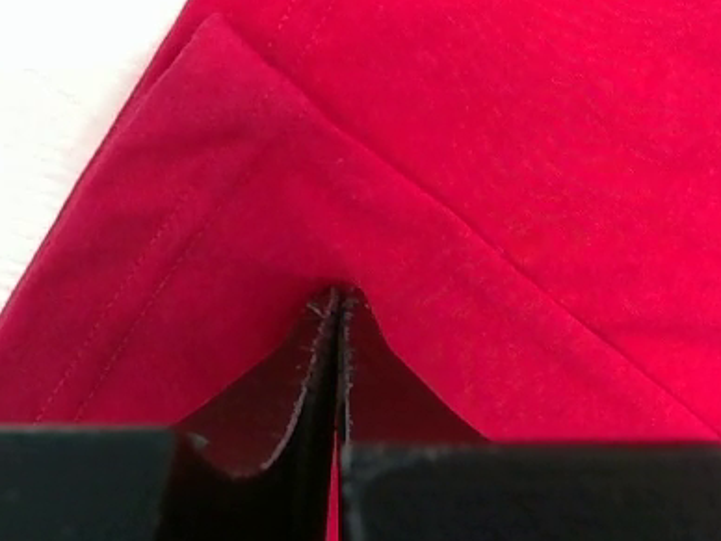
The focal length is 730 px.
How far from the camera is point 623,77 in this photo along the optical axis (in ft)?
0.48

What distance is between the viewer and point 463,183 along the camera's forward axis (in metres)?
0.15

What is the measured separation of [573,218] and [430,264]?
32 millimetres

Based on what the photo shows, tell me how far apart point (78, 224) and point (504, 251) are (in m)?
0.08

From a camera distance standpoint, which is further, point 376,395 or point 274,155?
point 274,155

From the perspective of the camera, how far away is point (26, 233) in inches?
5.45

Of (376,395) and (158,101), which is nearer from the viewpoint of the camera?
(376,395)

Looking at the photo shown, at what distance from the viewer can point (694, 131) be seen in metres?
0.15

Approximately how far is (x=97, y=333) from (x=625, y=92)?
4.60 inches

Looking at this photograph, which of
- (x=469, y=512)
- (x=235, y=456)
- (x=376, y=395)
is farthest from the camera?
(x=376, y=395)

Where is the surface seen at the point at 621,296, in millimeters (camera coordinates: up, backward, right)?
(-5, -155, 56)

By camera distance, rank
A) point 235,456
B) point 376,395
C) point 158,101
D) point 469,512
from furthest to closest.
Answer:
1. point 158,101
2. point 376,395
3. point 235,456
4. point 469,512

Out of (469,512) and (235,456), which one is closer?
(469,512)

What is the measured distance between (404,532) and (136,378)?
0.12 metres

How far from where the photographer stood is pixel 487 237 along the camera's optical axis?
5.85 inches

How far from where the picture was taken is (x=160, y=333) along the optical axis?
145 millimetres

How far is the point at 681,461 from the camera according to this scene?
3.4cm

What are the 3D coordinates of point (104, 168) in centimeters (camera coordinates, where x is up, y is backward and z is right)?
(1.9, -13.5, -4.8)

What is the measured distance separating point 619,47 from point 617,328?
0.06 meters

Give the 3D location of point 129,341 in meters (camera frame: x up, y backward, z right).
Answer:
(-0.014, -0.144, -0.045)

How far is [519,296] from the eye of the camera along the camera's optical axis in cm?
15.1

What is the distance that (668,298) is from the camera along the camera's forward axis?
0.16m

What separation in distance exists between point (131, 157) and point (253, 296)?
0.04 m
